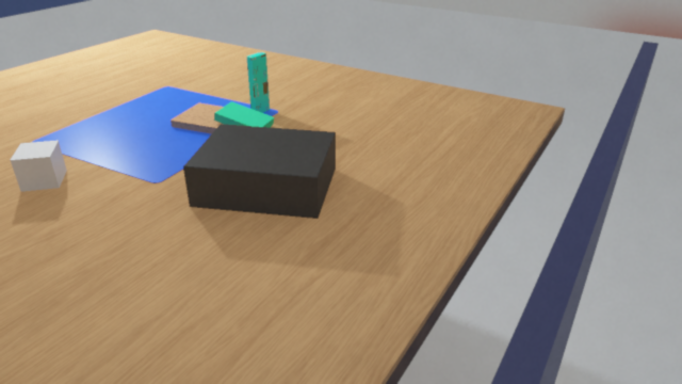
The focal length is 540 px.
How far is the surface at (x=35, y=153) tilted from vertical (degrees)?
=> 89°.
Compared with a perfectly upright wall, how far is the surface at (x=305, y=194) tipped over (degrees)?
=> 0°.
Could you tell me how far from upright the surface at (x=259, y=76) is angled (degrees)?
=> 0°.
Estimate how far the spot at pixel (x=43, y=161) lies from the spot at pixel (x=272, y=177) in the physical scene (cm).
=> 28 cm.
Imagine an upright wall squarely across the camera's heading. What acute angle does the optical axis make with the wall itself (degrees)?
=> 60°.
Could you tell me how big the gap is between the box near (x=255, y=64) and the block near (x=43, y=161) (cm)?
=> 28 cm.
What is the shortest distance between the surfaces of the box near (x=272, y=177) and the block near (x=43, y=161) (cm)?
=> 17 cm.
